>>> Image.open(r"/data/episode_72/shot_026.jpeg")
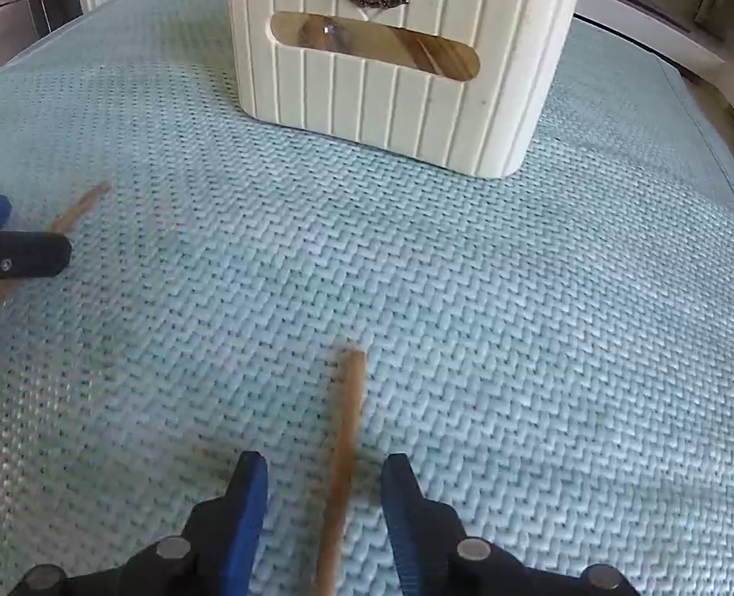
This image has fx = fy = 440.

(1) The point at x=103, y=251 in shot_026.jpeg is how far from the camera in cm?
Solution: 16 centimeters
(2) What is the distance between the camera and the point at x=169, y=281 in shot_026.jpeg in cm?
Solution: 15 centimeters
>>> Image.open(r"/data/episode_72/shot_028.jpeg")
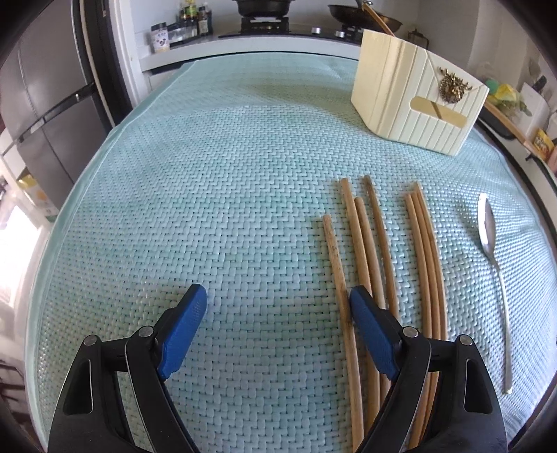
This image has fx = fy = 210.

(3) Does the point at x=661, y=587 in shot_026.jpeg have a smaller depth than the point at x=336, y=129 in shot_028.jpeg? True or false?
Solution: true
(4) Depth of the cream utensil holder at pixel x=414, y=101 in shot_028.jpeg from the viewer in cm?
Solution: 17 centimeters
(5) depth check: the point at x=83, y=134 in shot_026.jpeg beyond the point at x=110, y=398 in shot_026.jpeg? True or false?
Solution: true
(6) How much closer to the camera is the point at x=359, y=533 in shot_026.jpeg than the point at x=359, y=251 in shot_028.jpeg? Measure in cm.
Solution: 2 centimeters
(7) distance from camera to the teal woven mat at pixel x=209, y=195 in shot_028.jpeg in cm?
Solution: 16 centimeters
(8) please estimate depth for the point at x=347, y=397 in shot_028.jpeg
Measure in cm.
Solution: 9 centimeters
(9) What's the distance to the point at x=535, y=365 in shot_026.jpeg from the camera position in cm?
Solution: 15 centimeters
